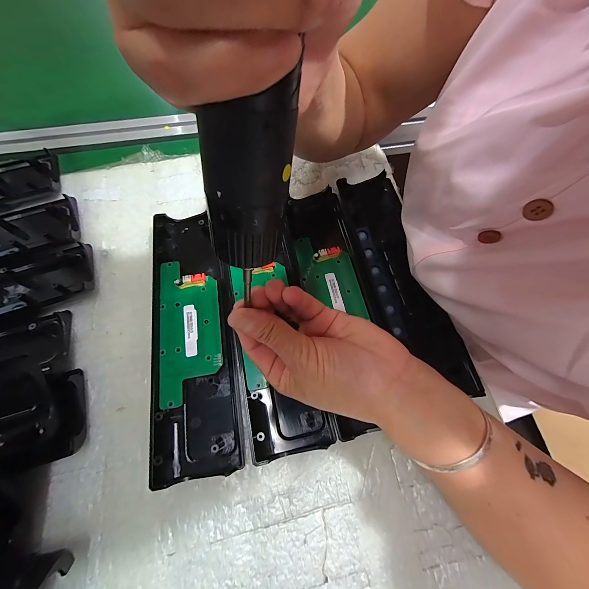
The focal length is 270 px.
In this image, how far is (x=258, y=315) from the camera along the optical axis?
16.1 cm

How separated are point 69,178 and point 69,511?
0.341 m

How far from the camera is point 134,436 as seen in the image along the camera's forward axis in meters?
0.228

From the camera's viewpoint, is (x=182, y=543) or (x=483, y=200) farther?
(x=182, y=543)

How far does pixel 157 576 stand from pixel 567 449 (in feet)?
1.757

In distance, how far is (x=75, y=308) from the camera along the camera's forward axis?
26.8cm

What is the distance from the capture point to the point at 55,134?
1.185 ft

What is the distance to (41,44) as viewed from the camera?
87.6 centimetres

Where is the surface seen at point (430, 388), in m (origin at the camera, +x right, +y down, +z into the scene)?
(0.082, 0.057, 0.164)

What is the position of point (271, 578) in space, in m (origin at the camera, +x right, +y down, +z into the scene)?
(-0.017, 0.206, 0.197)

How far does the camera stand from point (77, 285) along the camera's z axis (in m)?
0.284

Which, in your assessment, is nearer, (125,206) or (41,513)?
(41,513)

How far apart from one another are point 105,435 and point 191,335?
0.105 meters

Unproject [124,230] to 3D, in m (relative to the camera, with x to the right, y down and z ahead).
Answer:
(-0.188, -0.071, 0.301)

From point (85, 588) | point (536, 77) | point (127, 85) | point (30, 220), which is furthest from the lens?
point (127, 85)

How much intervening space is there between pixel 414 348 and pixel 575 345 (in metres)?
0.120

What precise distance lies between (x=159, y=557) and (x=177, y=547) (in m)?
0.014

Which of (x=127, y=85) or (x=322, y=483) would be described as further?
(x=127, y=85)

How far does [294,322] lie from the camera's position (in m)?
0.193

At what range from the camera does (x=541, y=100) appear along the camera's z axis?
12.1 centimetres

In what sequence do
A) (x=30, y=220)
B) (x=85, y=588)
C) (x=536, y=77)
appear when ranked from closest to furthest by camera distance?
(x=536, y=77) → (x=85, y=588) → (x=30, y=220)

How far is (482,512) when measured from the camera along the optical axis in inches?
6.32

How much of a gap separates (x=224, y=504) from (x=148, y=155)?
0.393 metres
